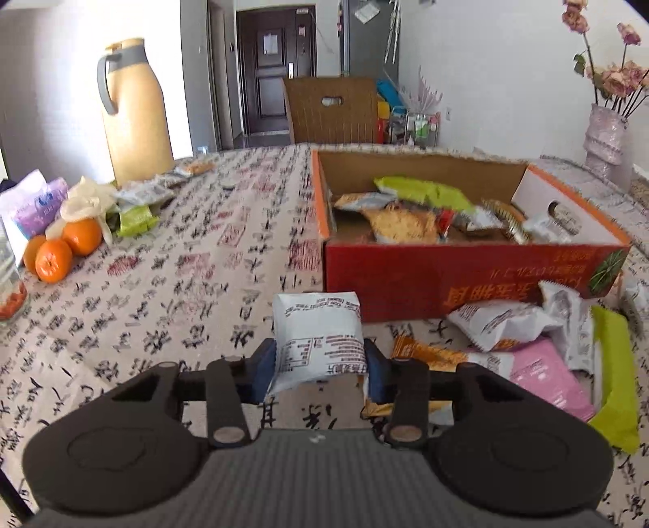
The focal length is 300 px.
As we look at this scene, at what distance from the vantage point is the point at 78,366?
0.573 feet

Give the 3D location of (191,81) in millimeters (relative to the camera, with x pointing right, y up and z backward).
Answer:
(-1180, 1760, -2235)

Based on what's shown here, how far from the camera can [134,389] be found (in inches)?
2.94

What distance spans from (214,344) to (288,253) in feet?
0.406

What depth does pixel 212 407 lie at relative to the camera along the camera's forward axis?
6.9 centimetres

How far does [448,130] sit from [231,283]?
1963 mm

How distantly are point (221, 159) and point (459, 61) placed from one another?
166.9 cm

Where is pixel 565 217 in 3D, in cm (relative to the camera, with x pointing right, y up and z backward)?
(31.6, 6.9, -28.9)

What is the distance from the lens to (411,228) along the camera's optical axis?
209 millimetres

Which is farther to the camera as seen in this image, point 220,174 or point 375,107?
point 375,107

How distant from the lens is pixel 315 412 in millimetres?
163

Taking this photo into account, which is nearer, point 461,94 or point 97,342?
point 97,342

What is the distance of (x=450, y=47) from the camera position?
1423 mm

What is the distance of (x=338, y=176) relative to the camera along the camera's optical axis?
374mm

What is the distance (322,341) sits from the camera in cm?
13.4

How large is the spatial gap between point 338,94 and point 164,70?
1969mm

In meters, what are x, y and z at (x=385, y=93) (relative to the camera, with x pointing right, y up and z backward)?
(0.593, 1.582, -2.323)

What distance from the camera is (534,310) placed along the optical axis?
0.168m

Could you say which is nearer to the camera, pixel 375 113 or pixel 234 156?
pixel 234 156

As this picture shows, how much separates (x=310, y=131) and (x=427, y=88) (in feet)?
4.825

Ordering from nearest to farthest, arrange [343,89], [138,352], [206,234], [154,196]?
[138,352], [206,234], [154,196], [343,89]

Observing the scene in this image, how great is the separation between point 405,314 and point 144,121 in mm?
571

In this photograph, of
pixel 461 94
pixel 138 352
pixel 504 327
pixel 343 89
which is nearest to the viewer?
pixel 504 327
